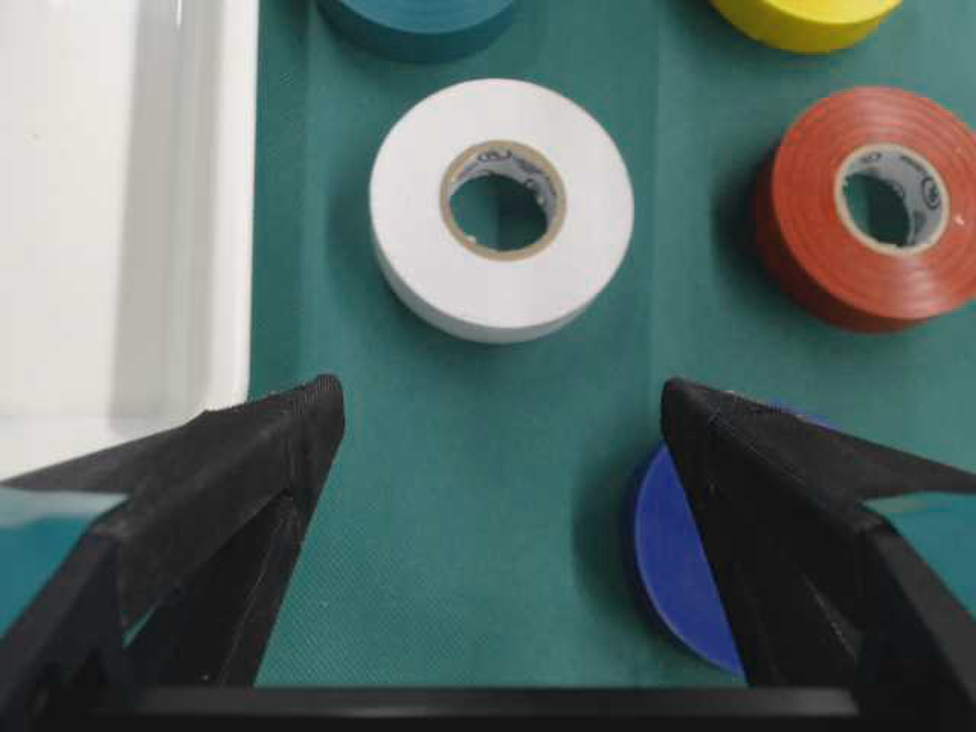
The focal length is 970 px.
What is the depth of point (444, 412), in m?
0.279
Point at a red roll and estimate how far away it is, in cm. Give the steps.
Location: (862, 282)
Edge pixels: (865, 87), (865, 330)
Size in the image = 330 - 87 = 243 px
Physical size ~ 7.5 cm
Depth = focal length * physical size / size in the image = 970 * 7.5 / 243 = 29.9 cm
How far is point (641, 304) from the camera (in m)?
0.294
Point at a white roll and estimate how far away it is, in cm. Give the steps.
Location: (510, 128)
Edge pixels: (502, 80), (502, 342)
Size in the image = 342 - 80 = 262 px
Physical size ~ 7.7 cm
Depth = focal length * physical size / size in the image = 970 * 7.7 / 262 = 28.5 cm
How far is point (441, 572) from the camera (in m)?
0.269
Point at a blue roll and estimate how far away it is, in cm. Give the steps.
Location: (418, 31)
Edge pixels: (339, 31), (502, 31)
Size in the image = 502 - 339 = 163 px
Physical size ~ 5.0 cm
Depth = focal length * physical size / size in the image = 970 * 5.0 / 163 = 29.8 cm
